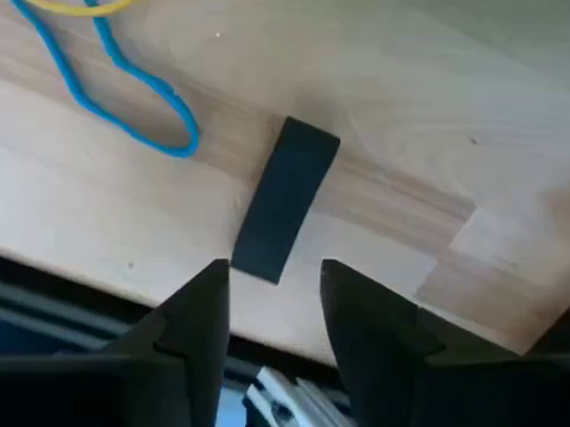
Reaching the black strip means the fingers travel 0.00 m to the right, 0.01 m up and 0.03 m forward.
